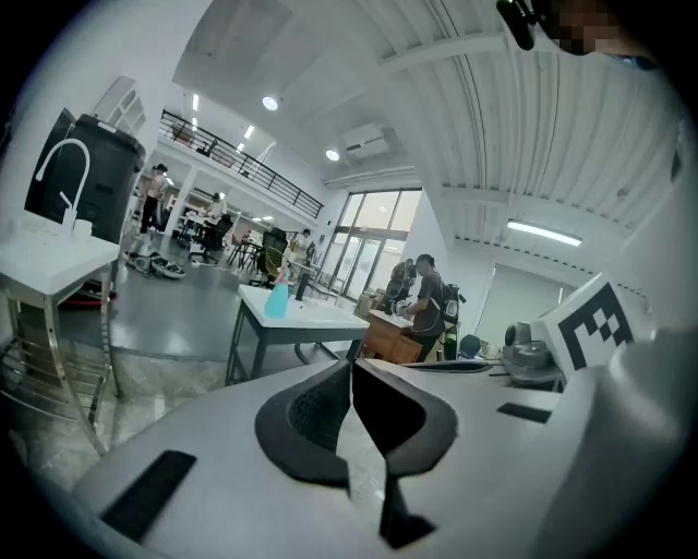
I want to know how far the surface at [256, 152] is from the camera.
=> Maybe 450.4 centimetres.
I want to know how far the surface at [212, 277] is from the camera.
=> Maybe 213.7 centimetres.
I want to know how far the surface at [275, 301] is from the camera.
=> Maybe 57.1 centimetres.
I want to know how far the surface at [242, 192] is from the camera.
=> Maybe 454.7 centimetres.
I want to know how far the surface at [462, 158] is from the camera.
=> Maybe 156.4 centimetres.
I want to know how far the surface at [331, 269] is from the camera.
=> Maybe 617.1 centimetres.
